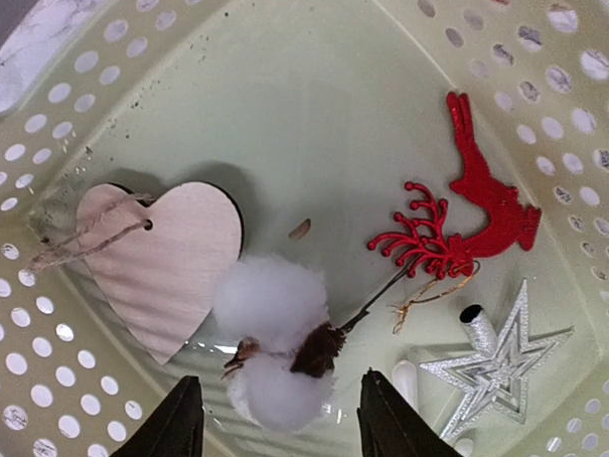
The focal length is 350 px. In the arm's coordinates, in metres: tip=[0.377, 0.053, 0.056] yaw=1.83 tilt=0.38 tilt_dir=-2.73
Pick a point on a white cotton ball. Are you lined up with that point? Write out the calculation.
White cotton ball: at (285, 400)
Going straight down, the gripper lands at: (283, 378)
Error right in the image ≈ 0.000 m
Error up in the image ≈ -0.007 m
Image right, in the arm's axes = (cos(yaw), sin(yaw)) = (cos(1.83), sin(1.83)) = (-0.256, 0.967)
Image up, in the arm's axes = (-sin(yaw), cos(yaw)) = (-0.967, -0.256)
Move = error right · image right + error up · image up = 0.000 · (-0.256, 0.967) + (-0.007) · (-0.967, -0.256) = (0.007, 0.002) m
Target = tip + move = (0.377, 0.053) + (0.007, 0.002) = (0.384, 0.055) m
Distance to move = √(0.007² + 0.002²) = 0.007 m
Lined up (within 0.02 m)? 0.007 < 0.02, so yes
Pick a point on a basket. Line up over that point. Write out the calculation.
Basket: at (290, 93)
Going straight down, the gripper lands at: (283, 378)
Error right in the image ≈ 0.002 m
Error up in the image ≈ 0.097 m
Image right, in the arm's axes = (cos(yaw), sin(yaw)) = (cos(1.83), sin(1.83)) = (-0.256, 0.967)
Image up, in the arm's axes = (-sin(yaw), cos(yaw)) = (-0.967, -0.256)
Move = error right · image right + error up · image up = 0.002 · (-0.256, 0.967) + 0.097 · (-0.967, -0.256) = (-0.094, -0.023) m
Target = tip + move = (0.377, 0.053) + (-0.094, -0.023) = (0.283, 0.030) m
Distance to move = √((-0.094)² + (-0.023)²) = 0.097 m
Lined up before moving (within 0.02 m)? 0.097 ≥ 0.02, so no
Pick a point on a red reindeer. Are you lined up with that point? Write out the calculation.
Red reindeer: at (513, 223)
Going straight down, the gripper lands at: (283, 378)
Error right in the image ≈ 0.098 m
Error up in the image ≈ 0.045 m
Image right, in the arm's axes = (cos(yaw), sin(yaw)) = (cos(1.83), sin(1.83)) = (-0.256, 0.967)
Image up, in the arm's axes = (-sin(yaw), cos(yaw)) = (-0.967, -0.256)
Move = error right · image right + error up · image up = 0.098 · (-0.256, 0.967) + 0.045 · (-0.967, -0.256) = (-0.069, 0.083) m
Target = tip + move = (0.377, 0.053) + (-0.069, 0.083) = (0.308, 0.136) m
Distance to move = √((-0.069)² + 0.083²) = 0.108 m
Lined up (within 0.02 m)? 0.108 ≥ 0.02, so no
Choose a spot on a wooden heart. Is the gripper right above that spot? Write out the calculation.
Wooden heart: at (156, 275)
Going straight down, the gripper lands at: (283, 378)
Error right in the image ≈ -0.052 m
Error up in the image ≈ 0.026 m
Image right, in the arm's axes = (cos(yaw), sin(yaw)) = (cos(1.83), sin(1.83)) = (-0.256, 0.967)
Image up, in the arm's axes = (-sin(yaw), cos(yaw)) = (-0.967, -0.256)
Move = error right · image right + error up · image up = -0.052 · (-0.256, 0.967) + 0.026 · (-0.967, -0.256) = (-0.012, -0.057) m
Target = tip + move = (0.377, 0.053) + (-0.012, -0.057) = (0.365, -0.004) m
Distance to move = √((-0.012)² + (-0.057)²) = 0.058 m
Lined up (within 0.02 m)? 0.058 ≥ 0.02, so no
